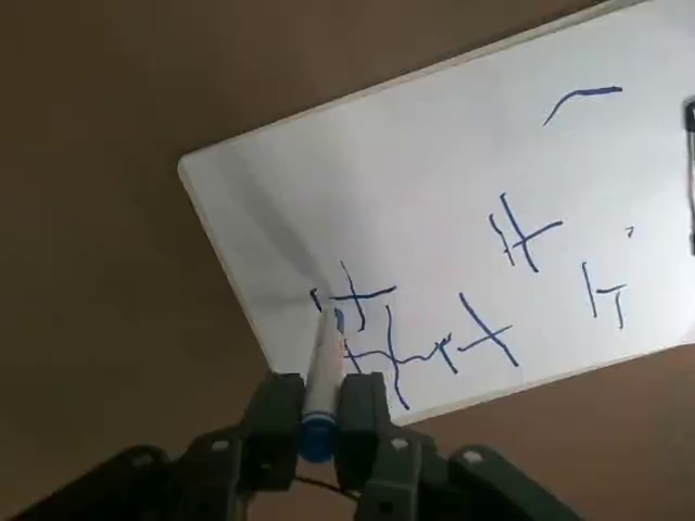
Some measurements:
Along the viewing direction, how far away is the blue pen at pixel (320, 376)? (Unit: millimetres) Digits only. 146
What depth does the camera see pixel (177, 207) at? (Unit: millimetres) Digits only. 248
What distance separates pixel (381, 251) from the camera? (Unit: millimetres) Digits only. 258
I'd like the distance from the camera to pixel (588, 461). (Unit: millimetres) Digits only. 316
From where the camera stands, is pixel (430, 471) or pixel (357, 188) closer? pixel (430, 471)
How far off is pixel (568, 345) from whoever took this picture? (Unit: millimetres) Digits only. 281
Depth estimate for pixel (667, 272), please. (Unit: millimetres) Digits only. 264
